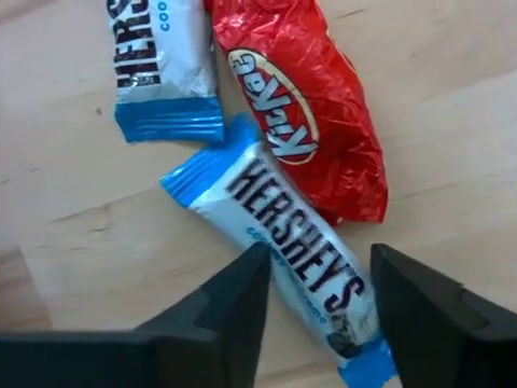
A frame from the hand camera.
Should the gripper go up or down in the onboard camera view so it's aimed squarely at the red candy at (302, 108)?
A. up B. down
Answer:
A
fingertips to the blue-and-white candy bar at (285, 231), full move in tool frame pls
In centimetres, please.
Answer:
left by 1.1 centimeters; up by 1.1 centimeters; back by 0.4 centimeters
